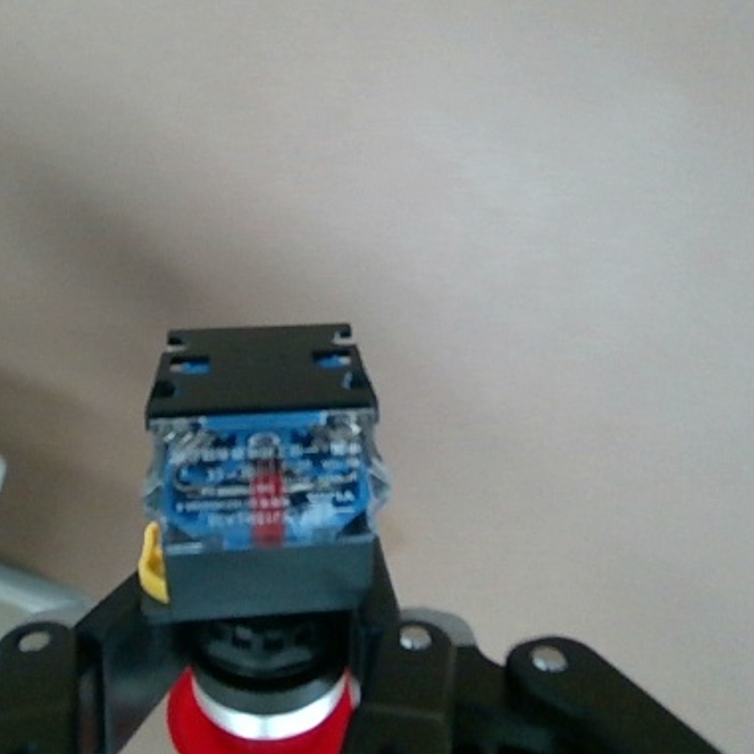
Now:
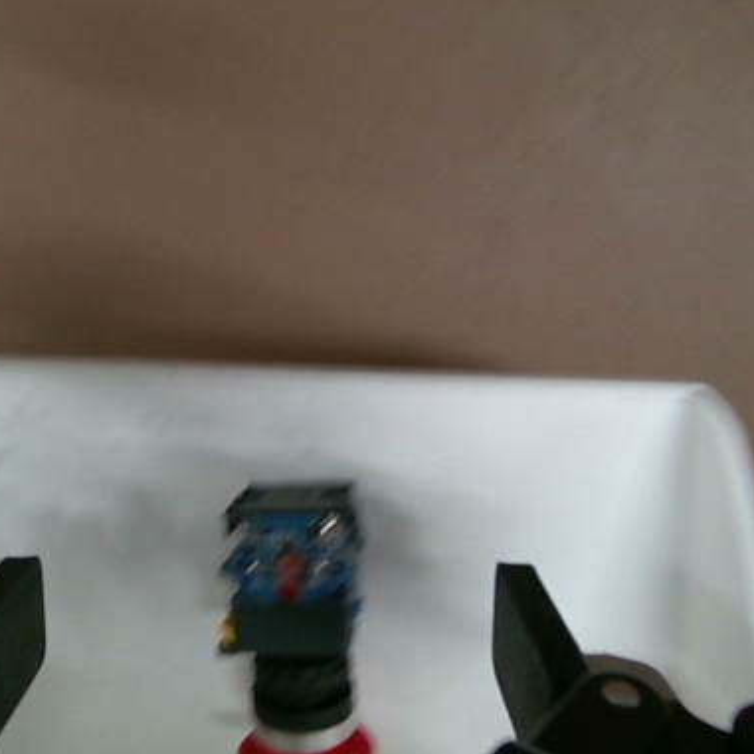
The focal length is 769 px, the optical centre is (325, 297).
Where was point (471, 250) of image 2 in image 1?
[48, 273]
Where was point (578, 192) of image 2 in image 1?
[158, 250]
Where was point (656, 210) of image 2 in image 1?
[223, 288]
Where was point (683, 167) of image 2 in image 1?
[258, 255]
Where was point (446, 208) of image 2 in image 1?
[34, 227]
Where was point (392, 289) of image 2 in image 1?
out of view
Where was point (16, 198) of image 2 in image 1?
out of view
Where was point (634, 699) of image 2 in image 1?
on the gripper
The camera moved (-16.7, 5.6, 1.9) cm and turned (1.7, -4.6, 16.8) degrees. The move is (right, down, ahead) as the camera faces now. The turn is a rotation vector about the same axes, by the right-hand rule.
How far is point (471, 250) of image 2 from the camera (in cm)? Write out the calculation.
Same point in image 1: (48, 273)
Lens distortion: small
Corrected for the turn = (48, 273) rotated by (-1.7, 4.6, -16.8) degrees = (123, 366)
Parallax in x = 123 - 471 = -348 px
Pixels from centre = 123 - 325 = -202 px
Depth = (focal length × move right - pixels from centre × move ahead) / parallax = (769 × (-16.7) - (-202) × 1.9) / (-348) = (-12842.3 - (-383.8)) / (-348) = -12458.5 / (-348) = 35.8 cm
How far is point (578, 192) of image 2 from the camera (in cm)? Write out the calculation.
Same point in image 1: (158, 250)
Lens distortion: small
Corrected for the turn = (158, 250) rotated by (-1.7, 4.6, -16.8) degrees = (218, 314)
Parallax in x = 218 - 578 = -360 px
Pixels from centre = 218 - 325 = -107 px
Depth = (focal length × move right - pixels from centre × move ahead) / parallax = (769 × (-16.7) - (-107) × 1.9) / (-360) = (-12842.3 - (-203.3)) / (-360) = -12639 / (-360) = 35.1 cm
